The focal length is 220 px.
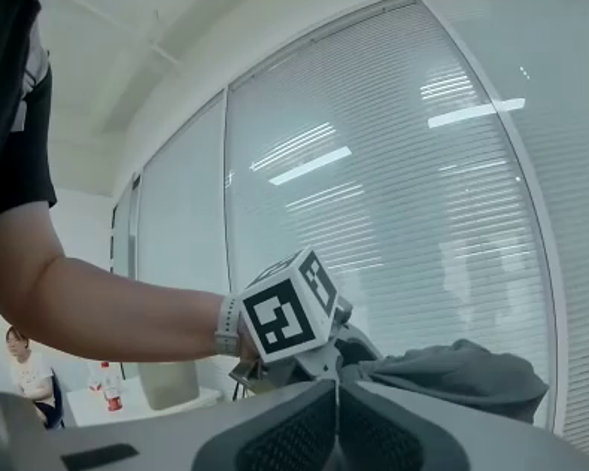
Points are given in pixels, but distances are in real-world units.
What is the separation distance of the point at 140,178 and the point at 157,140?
0.335 m

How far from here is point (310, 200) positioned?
0.809m

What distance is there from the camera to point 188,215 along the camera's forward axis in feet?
4.043

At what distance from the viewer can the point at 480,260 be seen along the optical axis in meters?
0.473

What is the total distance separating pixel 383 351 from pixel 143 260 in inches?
65.99

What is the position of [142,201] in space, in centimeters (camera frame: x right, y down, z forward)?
(-121.5, -28.8, 170.2)

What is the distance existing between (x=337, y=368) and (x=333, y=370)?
0.010 metres

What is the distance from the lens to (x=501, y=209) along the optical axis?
1.502 feet

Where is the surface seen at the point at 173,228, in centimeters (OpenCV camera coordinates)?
(-72.2, -5.2, 131.7)

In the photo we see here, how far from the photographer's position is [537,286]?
0.369m

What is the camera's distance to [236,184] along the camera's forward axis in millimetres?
1044

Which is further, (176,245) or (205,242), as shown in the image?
(176,245)

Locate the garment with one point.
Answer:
(468, 373)

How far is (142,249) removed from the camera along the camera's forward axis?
5.170 feet

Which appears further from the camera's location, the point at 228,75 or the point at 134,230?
the point at 134,230

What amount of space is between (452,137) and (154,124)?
2.291 m

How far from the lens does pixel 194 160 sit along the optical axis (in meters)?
1.303

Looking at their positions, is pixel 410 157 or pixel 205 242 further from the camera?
pixel 205 242
